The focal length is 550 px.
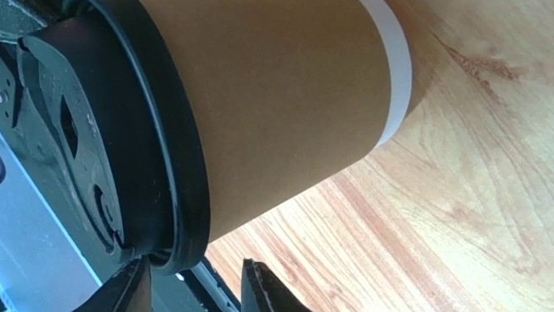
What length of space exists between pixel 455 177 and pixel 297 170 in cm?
7.1

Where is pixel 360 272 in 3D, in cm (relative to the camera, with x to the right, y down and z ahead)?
(3.7, 5.3, 25.0)

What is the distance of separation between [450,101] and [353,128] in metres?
0.041

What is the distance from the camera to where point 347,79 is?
6.57 inches

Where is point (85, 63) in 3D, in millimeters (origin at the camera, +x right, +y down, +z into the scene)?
(-44, -21, 121)

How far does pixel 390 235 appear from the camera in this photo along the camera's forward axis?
0.232 m

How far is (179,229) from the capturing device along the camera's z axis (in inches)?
5.04

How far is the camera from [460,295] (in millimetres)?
219

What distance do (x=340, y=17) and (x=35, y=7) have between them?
92 mm

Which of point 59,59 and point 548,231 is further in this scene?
point 548,231

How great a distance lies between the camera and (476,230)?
20.5 centimetres

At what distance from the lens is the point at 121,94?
0.398 feet

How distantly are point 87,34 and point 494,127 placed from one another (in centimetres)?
13.1

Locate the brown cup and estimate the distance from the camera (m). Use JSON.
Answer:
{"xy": [271, 93], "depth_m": 0.145}

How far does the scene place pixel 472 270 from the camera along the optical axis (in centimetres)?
21.2

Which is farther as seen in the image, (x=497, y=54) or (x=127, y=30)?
(x=497, y=54)

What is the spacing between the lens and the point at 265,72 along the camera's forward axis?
144mm

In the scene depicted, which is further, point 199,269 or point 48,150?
point 48,150
